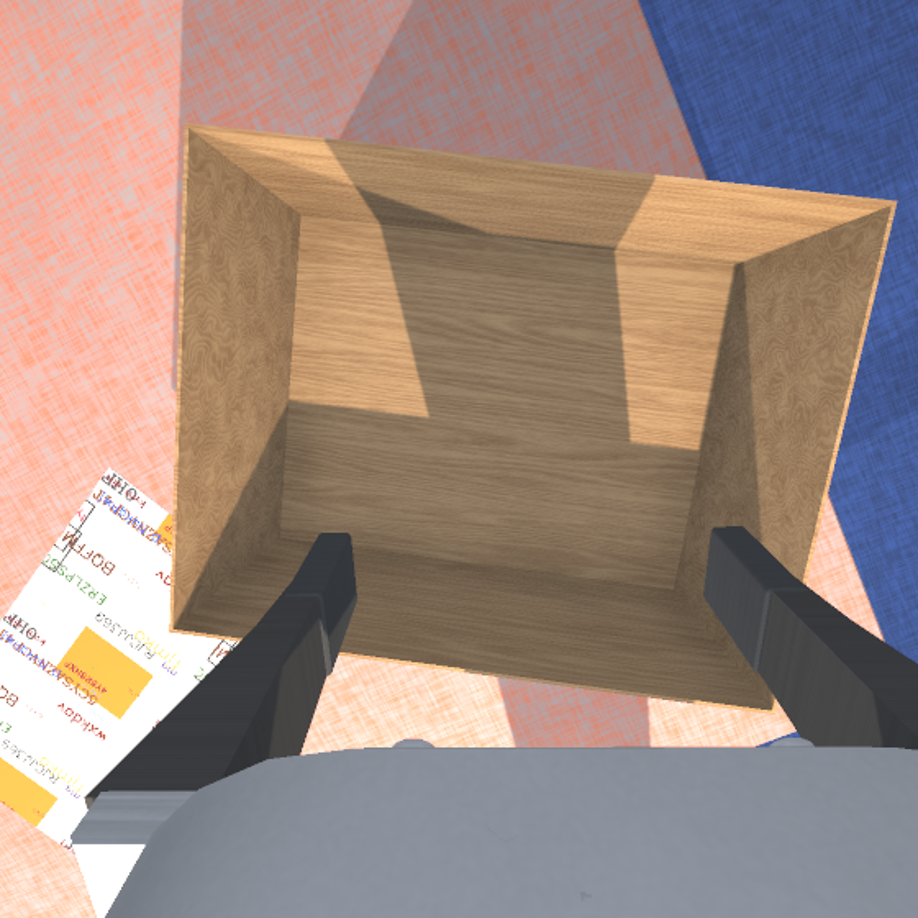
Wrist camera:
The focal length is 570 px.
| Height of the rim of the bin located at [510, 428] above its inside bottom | 145 millimeters |
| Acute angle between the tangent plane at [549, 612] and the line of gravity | 0° |
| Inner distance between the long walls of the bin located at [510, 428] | 225 millimeters |
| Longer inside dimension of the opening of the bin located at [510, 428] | 288 millimeters |
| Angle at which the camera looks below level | 80° |
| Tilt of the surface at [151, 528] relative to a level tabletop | 0° |
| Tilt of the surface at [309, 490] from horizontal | 0° |
